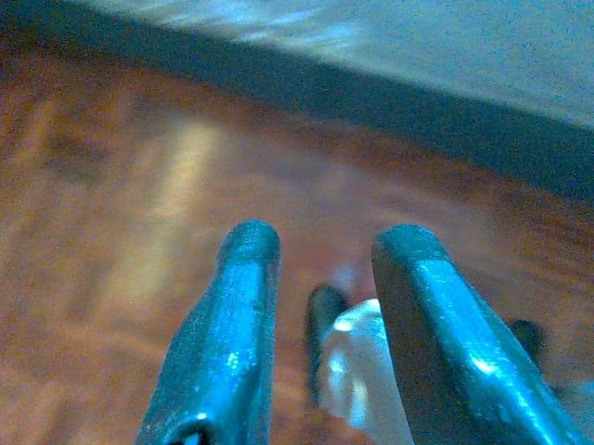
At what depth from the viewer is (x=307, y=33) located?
0.420 metres

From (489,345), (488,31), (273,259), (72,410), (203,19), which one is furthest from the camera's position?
(72,410)

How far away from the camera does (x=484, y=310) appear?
64mm

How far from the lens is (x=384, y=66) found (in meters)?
0.440

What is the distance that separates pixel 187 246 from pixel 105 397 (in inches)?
12.02

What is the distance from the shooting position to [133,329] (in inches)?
25.67

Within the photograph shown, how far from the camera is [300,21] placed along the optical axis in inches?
15.94

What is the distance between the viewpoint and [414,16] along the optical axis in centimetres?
35.4

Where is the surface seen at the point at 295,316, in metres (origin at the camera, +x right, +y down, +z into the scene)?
(-0.012, 0.161, 0.640)

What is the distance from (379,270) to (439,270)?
0.027 meters

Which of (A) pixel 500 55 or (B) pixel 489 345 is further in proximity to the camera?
(A) pixel 500 55

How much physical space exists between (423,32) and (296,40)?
14.7cm

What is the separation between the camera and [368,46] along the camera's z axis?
0.414 meters

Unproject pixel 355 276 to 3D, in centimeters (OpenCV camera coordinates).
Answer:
(9.2, 9.3, 64.1)

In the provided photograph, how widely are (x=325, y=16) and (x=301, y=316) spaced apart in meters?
0.455

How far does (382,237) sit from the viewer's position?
9.6cm

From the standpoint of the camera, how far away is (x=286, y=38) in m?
0.438

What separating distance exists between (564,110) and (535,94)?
42mm

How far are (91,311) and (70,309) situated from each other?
1.51 inches

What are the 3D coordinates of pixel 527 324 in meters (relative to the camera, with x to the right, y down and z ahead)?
(0.381, 0.173, 0.627)

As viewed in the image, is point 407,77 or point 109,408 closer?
point 407,77

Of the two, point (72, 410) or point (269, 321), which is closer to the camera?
point (269, 321)

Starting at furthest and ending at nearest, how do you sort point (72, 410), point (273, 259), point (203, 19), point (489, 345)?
1. point (72, 410)
2. point (203, 19)
3. point (273, 259)
4. point (489, 345)
